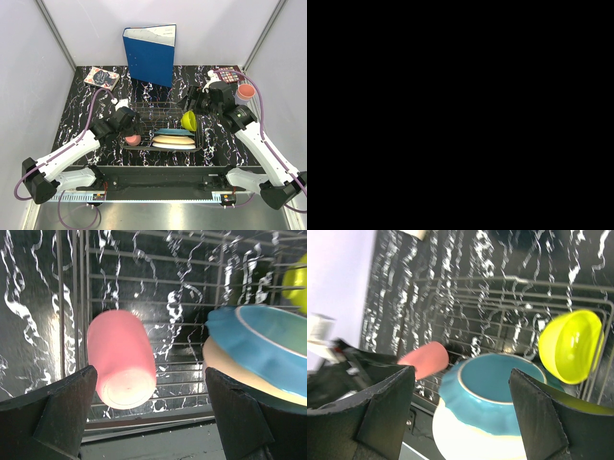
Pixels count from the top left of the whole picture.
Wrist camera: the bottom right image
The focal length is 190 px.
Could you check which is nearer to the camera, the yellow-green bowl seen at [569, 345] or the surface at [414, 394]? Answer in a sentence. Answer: Between the yellow-green bowl seen at [569, 345] and the surface at [414, 394], the one more in the foreground is the yellow-green bowl seen at [569, 345].
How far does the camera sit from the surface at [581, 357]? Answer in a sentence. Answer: In this image, the depth of the surface at [581, 357] is roughly 0.305m.
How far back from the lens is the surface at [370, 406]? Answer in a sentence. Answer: From where the picture was taken, the surface at [370, 406] is about 0.080m away.
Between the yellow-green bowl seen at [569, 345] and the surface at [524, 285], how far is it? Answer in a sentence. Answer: A string stretched from the surface at [524, 285] to the yellow-green bowl seen at [569, 345] would measure 0.167m.
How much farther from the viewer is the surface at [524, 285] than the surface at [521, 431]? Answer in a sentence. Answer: Relative to the surface at [521, 431], the surface at [524, 285] is further back by 0.288m.
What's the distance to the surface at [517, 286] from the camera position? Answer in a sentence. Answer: From the viewpoint of this photo, the surface at [517, 286] is 0.413m away.
